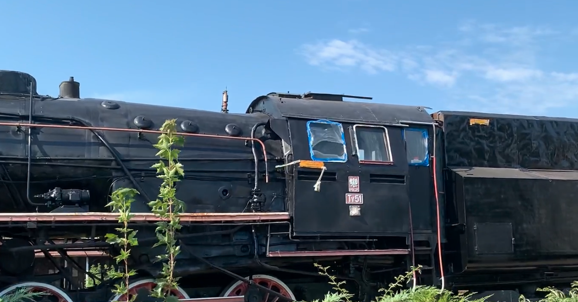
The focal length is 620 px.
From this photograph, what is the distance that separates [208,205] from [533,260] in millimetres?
4895

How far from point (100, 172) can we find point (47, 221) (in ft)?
3.43

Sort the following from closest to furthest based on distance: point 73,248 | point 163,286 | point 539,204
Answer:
point 163,286 → point 73,248 → point 539,204

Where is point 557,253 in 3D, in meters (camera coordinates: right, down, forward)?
(4.08, 1.55, 9.20)

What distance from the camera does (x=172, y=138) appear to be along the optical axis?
3.55 metres

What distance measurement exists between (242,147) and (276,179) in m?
0.64

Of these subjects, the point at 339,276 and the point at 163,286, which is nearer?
the point at 163,286

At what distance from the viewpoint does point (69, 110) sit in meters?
8.07

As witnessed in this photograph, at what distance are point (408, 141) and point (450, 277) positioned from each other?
2110 millimetres

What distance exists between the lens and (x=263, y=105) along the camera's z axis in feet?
30.6

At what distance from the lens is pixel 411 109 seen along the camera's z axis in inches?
365

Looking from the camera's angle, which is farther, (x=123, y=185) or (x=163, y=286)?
(x=123, y=185)

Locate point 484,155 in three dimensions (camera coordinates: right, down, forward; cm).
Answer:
(315, 7, 986)

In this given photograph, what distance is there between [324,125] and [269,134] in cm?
87

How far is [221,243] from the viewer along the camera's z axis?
7947 millimetres

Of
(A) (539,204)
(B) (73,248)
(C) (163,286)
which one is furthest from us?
(A) (539,204)

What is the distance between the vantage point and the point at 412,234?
8.47 metres

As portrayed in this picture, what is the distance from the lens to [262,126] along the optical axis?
29.2 ft

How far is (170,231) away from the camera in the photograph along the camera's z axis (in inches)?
138

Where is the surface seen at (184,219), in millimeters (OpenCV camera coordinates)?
(-1225, 809, 7358)

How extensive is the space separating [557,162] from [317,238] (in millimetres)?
4804

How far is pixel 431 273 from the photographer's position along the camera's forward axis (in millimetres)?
8693

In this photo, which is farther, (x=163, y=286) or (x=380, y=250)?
(x=380, y=250)
